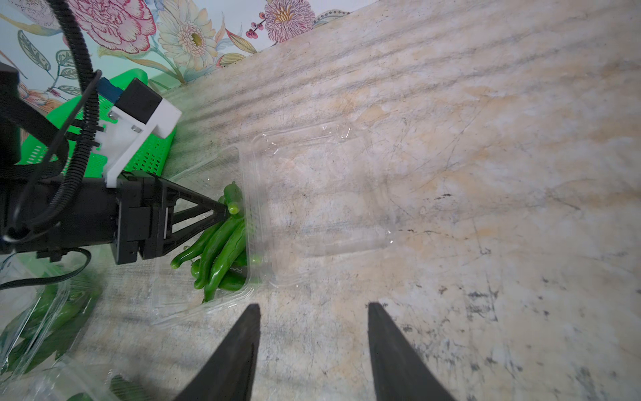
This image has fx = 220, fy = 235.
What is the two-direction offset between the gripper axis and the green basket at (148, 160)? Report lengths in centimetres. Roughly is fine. Aligning the claw with the green basket at (148, 160) in the tool frame takes 28 cm left and 4 cm down.
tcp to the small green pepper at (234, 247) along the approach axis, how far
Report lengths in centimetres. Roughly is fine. The small green pepper at (234, 247) is 13 cm ahead.
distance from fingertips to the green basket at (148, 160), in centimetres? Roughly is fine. Around 41 cm to the green basket at (148, 160).
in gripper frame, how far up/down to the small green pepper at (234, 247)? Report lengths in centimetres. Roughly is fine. The TCP, moving up or down in the gripper frame to center on the small green pepper at (234, 247), needs to go 7 cm down.
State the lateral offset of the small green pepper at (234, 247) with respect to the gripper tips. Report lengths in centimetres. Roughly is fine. 9 cm left, roughly.
